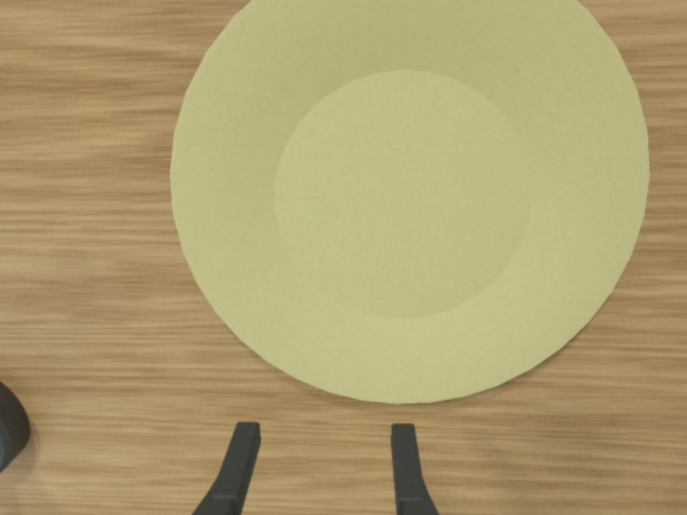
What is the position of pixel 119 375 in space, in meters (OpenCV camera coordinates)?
(-0.147, 0.078, 0.306)

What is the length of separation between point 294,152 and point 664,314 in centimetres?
22.7

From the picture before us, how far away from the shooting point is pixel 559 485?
0.31 metres

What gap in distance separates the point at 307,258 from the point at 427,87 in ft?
0.36

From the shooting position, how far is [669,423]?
0.937ft

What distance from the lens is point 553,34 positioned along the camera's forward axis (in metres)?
0.20

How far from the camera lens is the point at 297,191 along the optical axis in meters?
0.24

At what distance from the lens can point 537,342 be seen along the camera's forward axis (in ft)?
0.83

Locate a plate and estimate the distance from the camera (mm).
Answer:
(409,176), 236 mm

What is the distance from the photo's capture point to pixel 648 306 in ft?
0.84

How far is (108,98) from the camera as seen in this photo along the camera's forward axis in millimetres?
238

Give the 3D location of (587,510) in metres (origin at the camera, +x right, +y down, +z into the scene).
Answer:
(0.172, 0.178, 0.319)

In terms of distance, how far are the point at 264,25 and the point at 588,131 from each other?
15.8cm

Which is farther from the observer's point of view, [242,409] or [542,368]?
[242,409]

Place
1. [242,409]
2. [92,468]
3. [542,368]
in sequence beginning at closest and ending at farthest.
[542,368] → [242,409] → [92,468]

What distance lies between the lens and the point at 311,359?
272 millimetres

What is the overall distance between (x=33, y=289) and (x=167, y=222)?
0.10 meters
